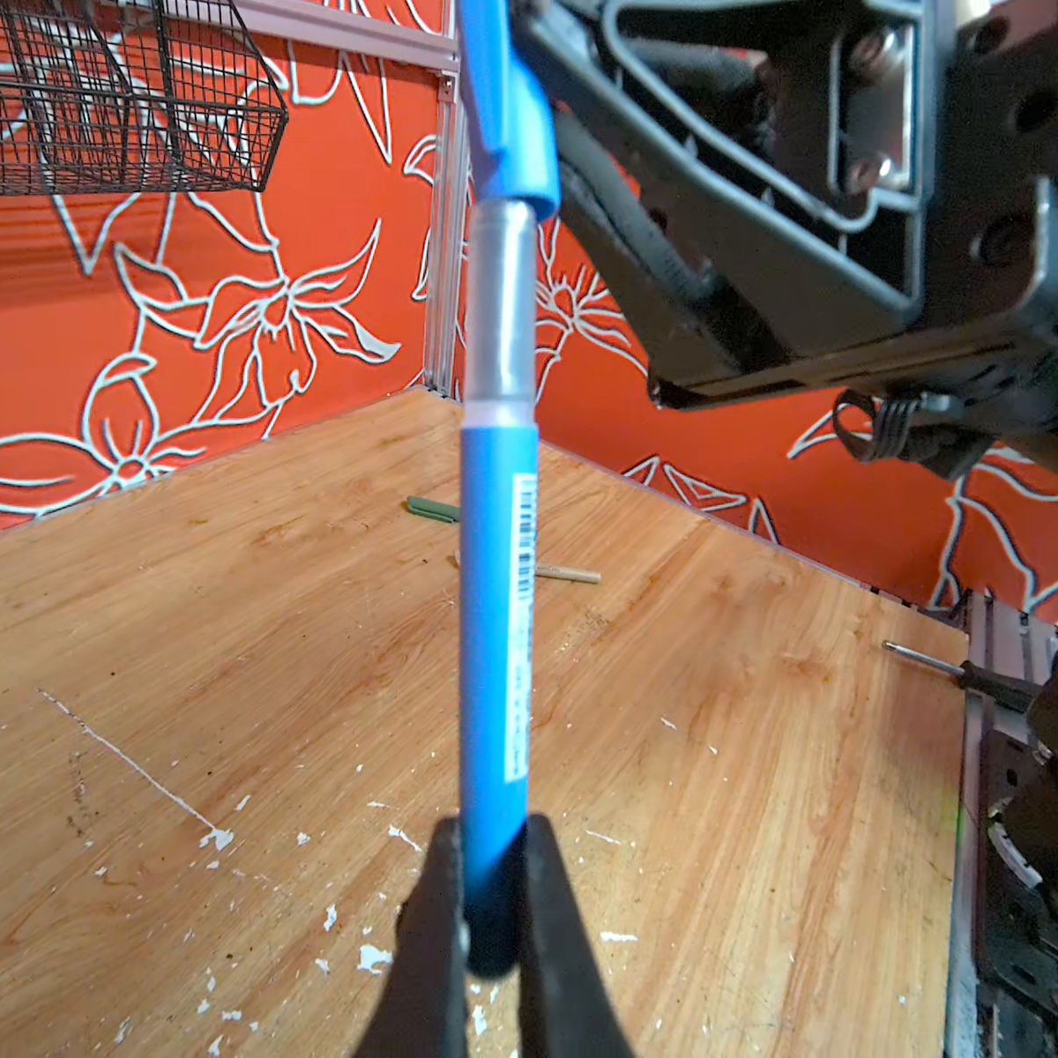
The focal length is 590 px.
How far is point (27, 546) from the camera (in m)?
0.509
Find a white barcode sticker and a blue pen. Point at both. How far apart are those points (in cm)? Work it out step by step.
White barcode sticker: pixel (517, 743), depth ~ 8.4 cm
Blue pen: pixel (510, 130), depth ~ 8.6 cm
Difference across the image ~ 8.2 cm
Depth difference = 8.6 - 8.4 = 0.2 cm
Straight-line distance = sqrt(difference across the image**2 + depth difference**2) = sqrt(8.2**2 + 0.2**2) = 8.2 cm
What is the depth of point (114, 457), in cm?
60.5
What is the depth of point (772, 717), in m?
0.449
